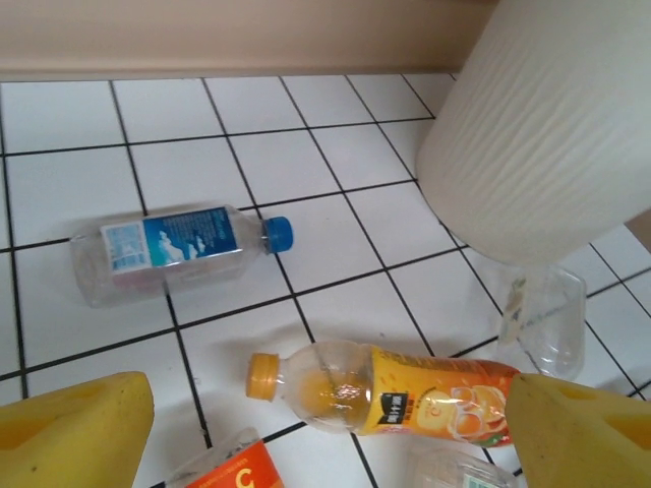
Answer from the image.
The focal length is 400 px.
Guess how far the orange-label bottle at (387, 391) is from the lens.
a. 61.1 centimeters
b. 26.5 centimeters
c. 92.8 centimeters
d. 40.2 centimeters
b
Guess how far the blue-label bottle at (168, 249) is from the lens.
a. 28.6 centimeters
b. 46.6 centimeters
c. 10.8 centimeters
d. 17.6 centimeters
a
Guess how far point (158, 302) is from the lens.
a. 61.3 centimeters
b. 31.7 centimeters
b
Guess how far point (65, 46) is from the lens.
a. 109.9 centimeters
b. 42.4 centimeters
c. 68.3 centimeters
b
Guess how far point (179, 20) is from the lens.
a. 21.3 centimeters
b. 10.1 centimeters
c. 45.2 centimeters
c
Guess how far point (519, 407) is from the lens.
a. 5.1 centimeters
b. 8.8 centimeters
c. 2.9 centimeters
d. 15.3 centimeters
b
